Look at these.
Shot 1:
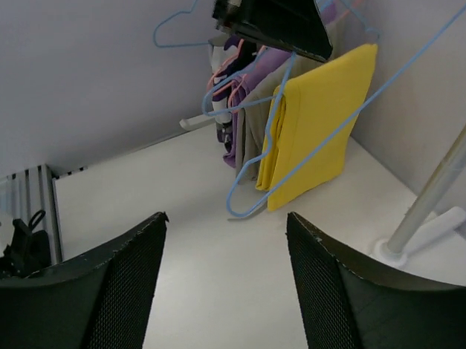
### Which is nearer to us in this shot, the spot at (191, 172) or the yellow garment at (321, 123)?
The yellow garment at (321, 123).

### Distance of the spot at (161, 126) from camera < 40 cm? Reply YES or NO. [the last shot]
NO.

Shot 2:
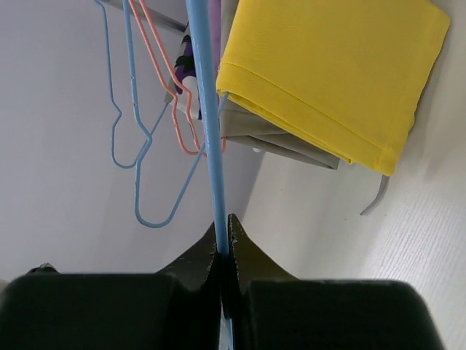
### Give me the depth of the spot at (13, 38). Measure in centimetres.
47.5 cm.

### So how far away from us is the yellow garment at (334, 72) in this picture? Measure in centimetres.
29.6 cm.

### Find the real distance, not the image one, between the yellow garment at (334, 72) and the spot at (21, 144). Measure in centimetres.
55.4 cm.

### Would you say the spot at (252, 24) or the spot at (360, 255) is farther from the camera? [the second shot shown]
The spot at (360, 255).

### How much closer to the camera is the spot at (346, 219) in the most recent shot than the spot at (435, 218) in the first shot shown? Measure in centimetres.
10.2 cm.

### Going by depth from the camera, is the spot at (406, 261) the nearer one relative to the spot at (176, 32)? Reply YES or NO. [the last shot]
YES.

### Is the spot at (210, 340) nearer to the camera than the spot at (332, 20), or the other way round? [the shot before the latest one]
The spot at (210, 340).

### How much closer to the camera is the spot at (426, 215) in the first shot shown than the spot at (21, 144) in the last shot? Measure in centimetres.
12.2 cm.

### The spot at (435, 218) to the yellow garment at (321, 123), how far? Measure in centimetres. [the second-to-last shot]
30.1 cm.

